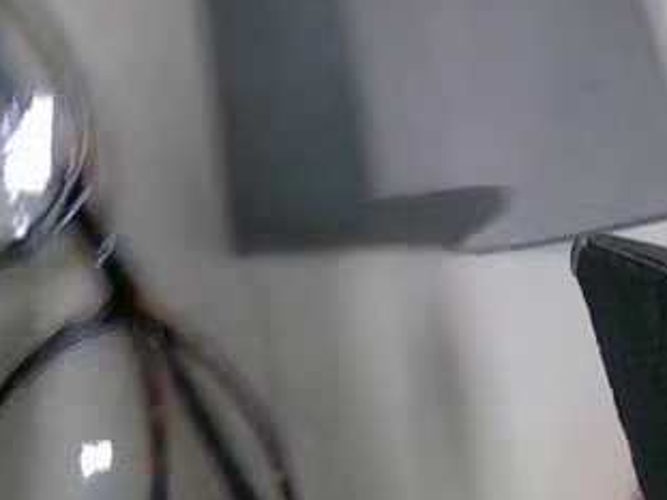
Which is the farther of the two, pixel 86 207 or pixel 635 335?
pixel 86 207

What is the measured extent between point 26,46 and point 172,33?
0.033m

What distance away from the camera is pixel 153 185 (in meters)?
0.160

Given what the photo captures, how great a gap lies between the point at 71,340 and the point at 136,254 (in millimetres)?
21

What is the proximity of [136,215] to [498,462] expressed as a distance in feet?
0.345

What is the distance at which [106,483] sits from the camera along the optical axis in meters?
0.142

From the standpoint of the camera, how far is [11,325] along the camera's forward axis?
137mm

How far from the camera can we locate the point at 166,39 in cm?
16.9

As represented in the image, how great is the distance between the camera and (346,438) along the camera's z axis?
17.8 centimetres

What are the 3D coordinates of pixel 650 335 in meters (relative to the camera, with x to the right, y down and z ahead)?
(0.032, 0.009, 0.093)

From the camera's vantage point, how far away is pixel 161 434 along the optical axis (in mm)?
150

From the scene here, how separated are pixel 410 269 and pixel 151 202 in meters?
0.065

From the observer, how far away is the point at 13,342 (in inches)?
5.38

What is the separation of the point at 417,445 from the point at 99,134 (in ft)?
0.315

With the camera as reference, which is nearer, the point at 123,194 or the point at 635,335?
the point at 635,335

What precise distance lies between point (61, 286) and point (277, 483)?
0.186 feet

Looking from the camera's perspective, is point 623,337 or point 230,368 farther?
point 230,368

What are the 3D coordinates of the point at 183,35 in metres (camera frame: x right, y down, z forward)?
(-0.031, -0.044, 0.172)

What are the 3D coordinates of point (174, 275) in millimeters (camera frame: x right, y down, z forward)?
(-30, 5, 159)

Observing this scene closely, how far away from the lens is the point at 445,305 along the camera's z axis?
201 mm

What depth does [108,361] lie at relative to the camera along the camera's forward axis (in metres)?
0.147
